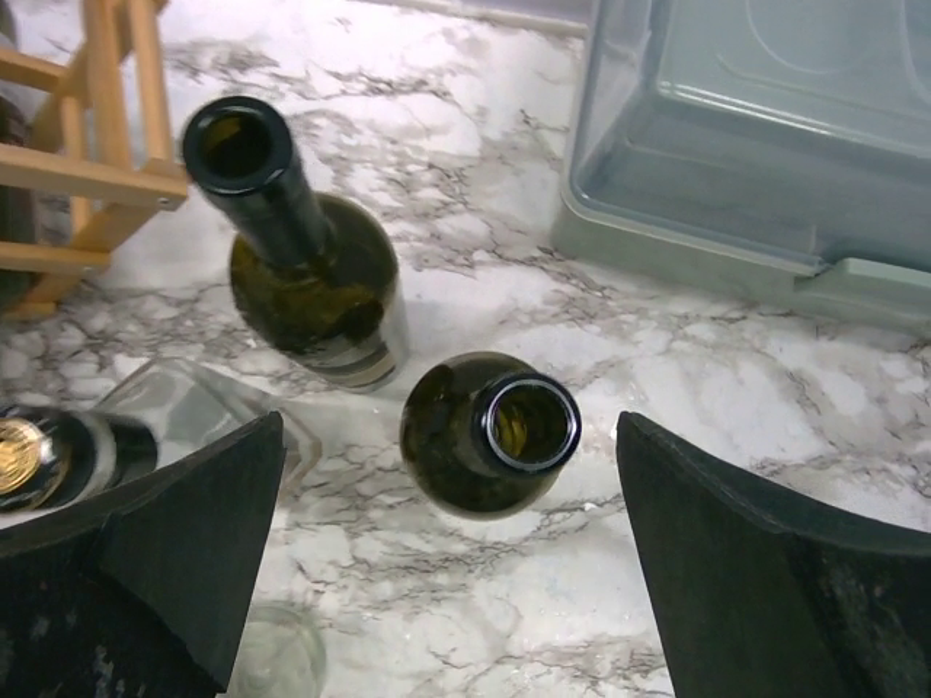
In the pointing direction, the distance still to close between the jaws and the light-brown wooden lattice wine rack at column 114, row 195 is 14.8 cm.
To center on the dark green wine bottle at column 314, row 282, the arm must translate left.
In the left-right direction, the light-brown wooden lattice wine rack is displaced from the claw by 16.1 cm left.
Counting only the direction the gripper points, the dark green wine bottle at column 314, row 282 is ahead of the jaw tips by 8.4 cm.
